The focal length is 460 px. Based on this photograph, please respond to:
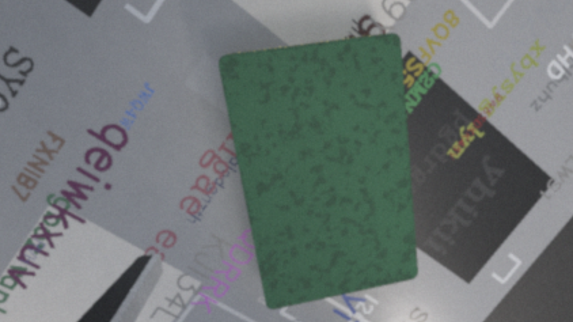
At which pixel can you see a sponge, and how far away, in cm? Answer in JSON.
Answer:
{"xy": [323, 165], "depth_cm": 19.5}

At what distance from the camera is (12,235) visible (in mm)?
215

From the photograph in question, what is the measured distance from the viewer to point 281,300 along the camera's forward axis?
208mm

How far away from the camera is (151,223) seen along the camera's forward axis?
0.220 meters

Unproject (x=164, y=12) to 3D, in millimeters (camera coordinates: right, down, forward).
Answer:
(-48, -60, 200)

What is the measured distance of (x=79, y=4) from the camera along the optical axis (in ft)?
0.647

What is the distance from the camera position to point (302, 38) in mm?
207

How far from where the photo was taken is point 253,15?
203 mm

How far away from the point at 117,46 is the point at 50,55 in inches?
1.00

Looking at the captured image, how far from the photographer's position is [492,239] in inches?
9.41

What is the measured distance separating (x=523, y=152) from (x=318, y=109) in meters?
0.117

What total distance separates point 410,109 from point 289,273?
9.6 centimetres

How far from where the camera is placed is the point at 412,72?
0.215 meters

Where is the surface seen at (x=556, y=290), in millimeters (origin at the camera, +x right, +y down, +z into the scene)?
(159, 76, 254)
